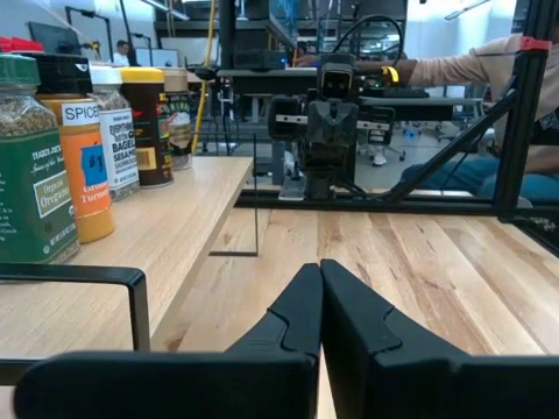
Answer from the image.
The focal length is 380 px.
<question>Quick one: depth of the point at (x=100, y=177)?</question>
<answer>about 23.8 centimeters</answer>
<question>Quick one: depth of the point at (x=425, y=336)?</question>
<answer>about 6.2 centimeters</answer>
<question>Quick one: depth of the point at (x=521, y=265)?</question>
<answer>about 53.4 centimeters</answer>
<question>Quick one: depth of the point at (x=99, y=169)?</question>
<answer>about 23.9 centimeters</answer>
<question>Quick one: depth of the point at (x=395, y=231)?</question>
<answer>about 66.1 centimeters</answer>
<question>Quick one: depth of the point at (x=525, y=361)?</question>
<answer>about 3.4 centimeters</answer>
